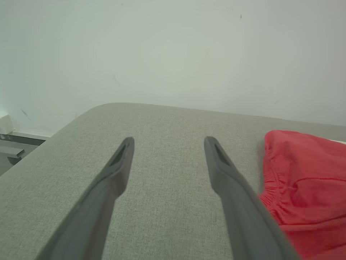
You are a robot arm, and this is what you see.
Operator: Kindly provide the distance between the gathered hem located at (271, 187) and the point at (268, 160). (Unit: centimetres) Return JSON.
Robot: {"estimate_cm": 5.1}
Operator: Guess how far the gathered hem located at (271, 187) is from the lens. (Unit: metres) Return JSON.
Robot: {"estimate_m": 0.235}
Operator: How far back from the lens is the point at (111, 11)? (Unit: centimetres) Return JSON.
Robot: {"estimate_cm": 55.9}
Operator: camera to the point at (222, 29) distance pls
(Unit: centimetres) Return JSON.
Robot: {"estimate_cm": 54.5}
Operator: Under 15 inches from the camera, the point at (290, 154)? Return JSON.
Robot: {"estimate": true}
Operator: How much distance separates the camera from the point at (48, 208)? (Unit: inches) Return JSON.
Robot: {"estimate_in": 8.2}
